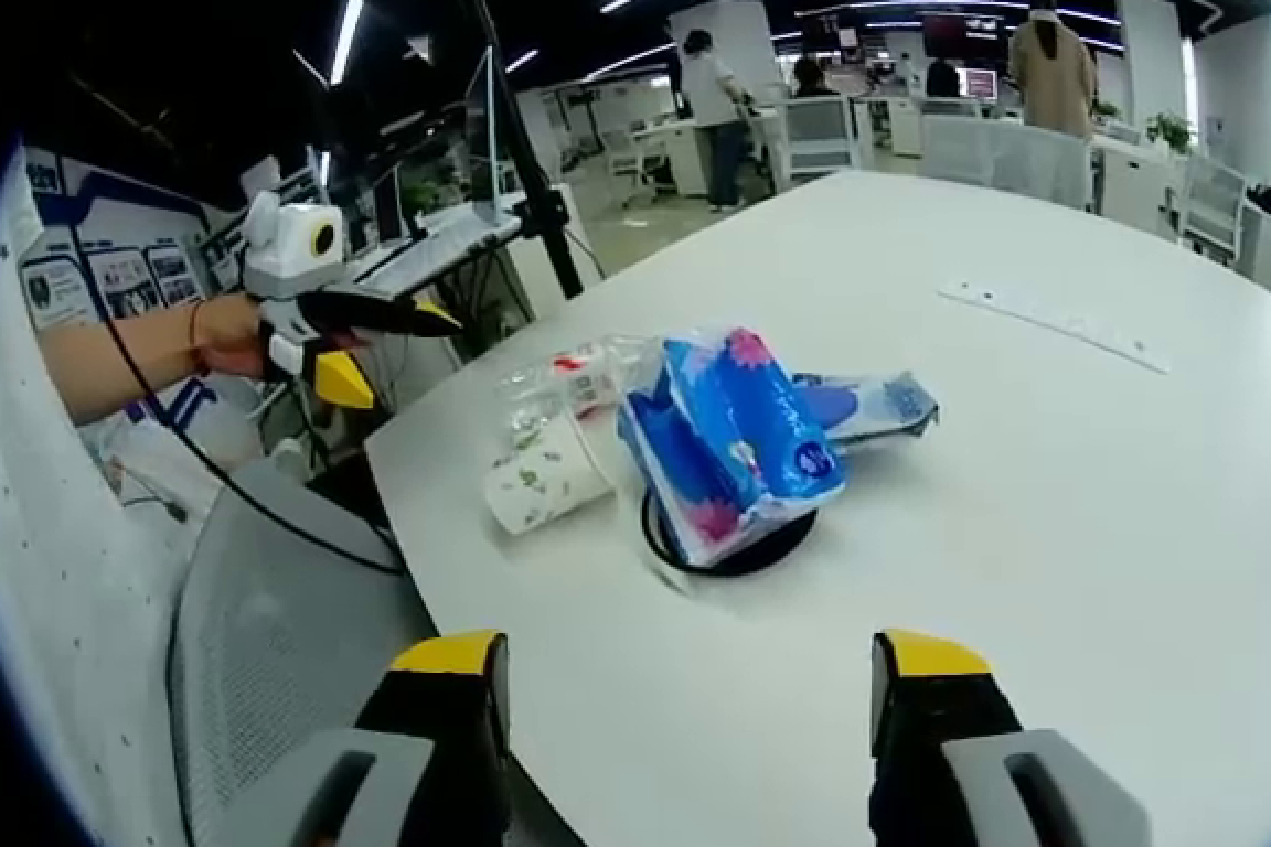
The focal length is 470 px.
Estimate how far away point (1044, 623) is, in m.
0.182
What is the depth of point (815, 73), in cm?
236.8
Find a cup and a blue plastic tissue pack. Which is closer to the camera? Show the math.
Cup: pixel (550, 475), depth ≈ 29.7 cm
Blue plastic tissue pack: pixel (735, 459), depth ≈ 26.3 cm
Depths: 26.3 < 29.7
Closer: blue plastic tissue pack
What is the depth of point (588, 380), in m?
0.395
